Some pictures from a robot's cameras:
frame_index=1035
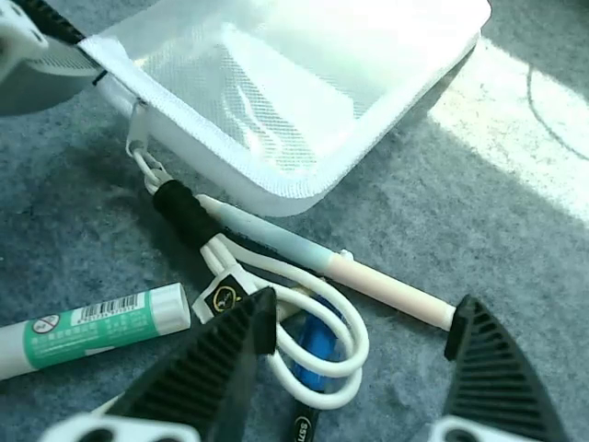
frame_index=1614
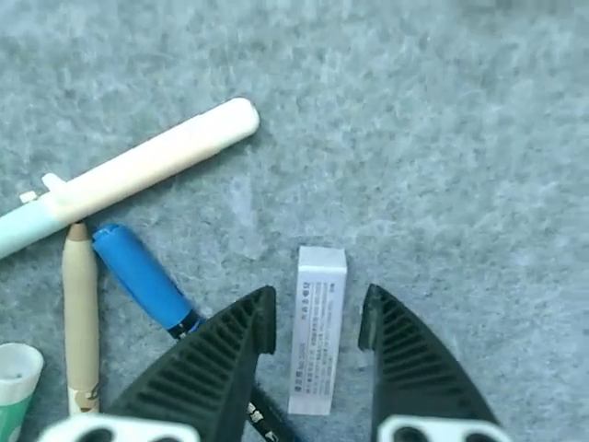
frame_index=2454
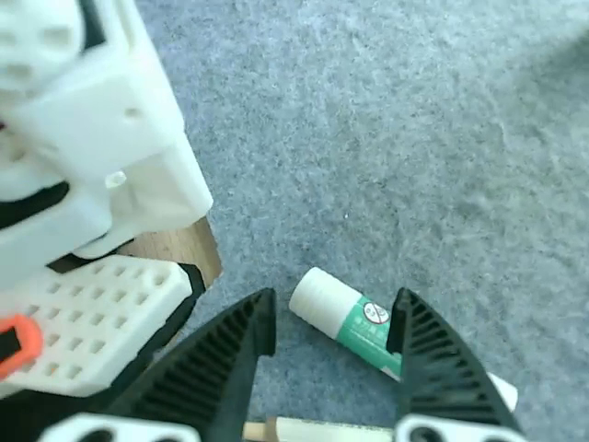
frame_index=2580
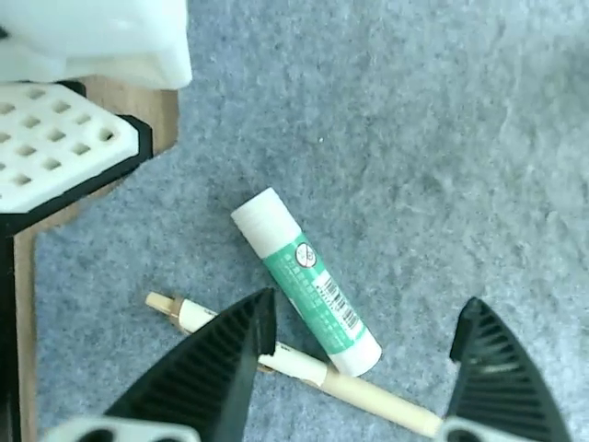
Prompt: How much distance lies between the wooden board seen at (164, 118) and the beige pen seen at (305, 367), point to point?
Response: 0.114 m.

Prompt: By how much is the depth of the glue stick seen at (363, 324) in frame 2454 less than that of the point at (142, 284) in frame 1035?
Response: 0.042 m.

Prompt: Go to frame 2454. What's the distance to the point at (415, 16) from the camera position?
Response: 0.241 m.

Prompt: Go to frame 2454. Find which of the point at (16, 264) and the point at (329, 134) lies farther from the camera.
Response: The point at (329, 134).

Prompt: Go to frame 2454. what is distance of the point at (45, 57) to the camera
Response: 0.072 m.

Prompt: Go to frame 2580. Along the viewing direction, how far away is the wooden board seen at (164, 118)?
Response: 0.165 m.

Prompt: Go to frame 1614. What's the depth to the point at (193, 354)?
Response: 0.096 m.

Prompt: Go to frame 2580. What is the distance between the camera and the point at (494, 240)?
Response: 0.191 m.

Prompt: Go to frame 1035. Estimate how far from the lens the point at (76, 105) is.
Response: 0.218 m.

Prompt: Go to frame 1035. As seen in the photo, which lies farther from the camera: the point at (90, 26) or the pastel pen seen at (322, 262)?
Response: The point at (90, 26).

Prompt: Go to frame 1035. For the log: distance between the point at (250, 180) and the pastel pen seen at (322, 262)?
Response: 0.054 m.

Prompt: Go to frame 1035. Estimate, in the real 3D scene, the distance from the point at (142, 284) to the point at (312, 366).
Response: 0.084 m.

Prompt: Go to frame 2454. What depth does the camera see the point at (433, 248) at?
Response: 0.175 m.

